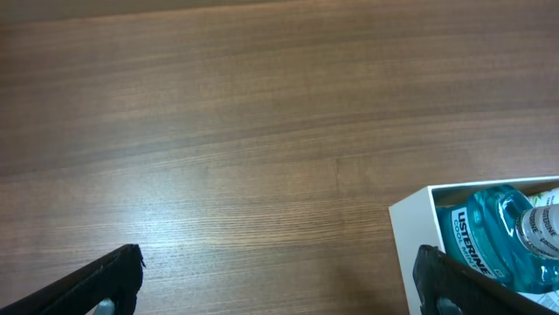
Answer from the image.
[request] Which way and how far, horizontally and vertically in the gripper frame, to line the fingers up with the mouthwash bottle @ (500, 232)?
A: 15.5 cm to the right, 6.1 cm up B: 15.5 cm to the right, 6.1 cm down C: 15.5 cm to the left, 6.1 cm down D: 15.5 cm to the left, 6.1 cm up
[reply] B: 15.5 cm to the right, 6.1 cm down
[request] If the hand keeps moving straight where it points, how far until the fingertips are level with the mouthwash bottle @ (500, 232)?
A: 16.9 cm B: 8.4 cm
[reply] B: 8.4 cm
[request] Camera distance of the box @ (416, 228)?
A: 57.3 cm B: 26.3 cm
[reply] B: 26.3 cm
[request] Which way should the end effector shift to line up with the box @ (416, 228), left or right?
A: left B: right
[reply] B: right
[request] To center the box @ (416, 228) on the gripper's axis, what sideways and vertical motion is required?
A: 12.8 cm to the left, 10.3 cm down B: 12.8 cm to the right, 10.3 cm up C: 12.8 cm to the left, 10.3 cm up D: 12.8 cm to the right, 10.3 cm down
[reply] D: 12.8 cm to the right, 10.3 cm down
